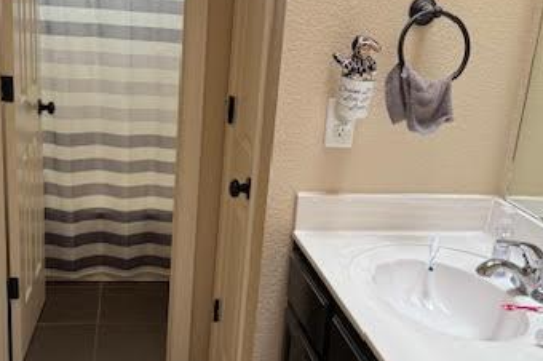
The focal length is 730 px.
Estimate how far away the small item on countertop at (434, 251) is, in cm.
180.6
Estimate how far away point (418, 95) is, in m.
1.764
